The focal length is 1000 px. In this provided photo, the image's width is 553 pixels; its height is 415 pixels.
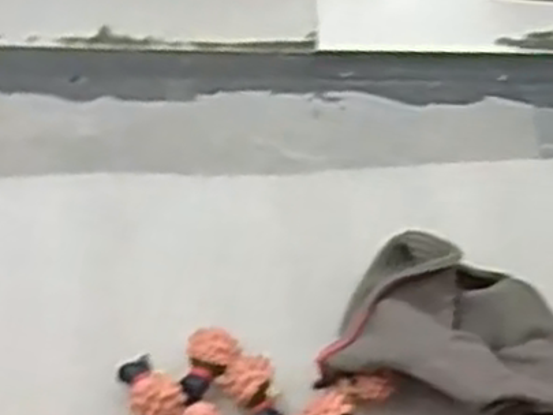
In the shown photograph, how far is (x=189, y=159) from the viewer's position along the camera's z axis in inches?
18.54

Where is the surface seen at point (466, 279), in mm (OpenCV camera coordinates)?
(77, 29, 400)

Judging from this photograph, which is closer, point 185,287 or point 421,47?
point 185,287

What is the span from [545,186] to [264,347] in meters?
0.154

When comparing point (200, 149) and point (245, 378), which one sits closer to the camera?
point (245, 378)

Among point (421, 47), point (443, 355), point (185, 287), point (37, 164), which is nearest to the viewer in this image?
point (443, 355)

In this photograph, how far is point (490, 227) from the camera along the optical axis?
438mm

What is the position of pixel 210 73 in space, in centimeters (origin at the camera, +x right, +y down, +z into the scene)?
(-3.2, -6.7, 50.1)

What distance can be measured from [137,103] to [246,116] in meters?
0.053

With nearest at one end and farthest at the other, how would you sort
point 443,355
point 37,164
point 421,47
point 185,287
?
point 443,355, point 185,287, point 37,164, point 421,47

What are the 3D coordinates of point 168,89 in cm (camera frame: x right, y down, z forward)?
(-5.3, -5.8, 49.3)

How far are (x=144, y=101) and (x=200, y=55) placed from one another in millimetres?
43

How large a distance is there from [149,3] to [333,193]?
164 mm

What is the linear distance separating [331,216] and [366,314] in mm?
60

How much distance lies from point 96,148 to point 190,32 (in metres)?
0.088

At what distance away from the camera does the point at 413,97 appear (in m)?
0.497

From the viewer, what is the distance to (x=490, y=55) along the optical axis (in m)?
0.517

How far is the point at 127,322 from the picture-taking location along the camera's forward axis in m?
0.407

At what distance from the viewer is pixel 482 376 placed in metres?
0.353

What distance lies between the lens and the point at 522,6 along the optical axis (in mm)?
534

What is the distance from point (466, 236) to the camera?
0.433 meters

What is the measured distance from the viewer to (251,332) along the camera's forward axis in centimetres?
40.4

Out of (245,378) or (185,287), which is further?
(185,287)
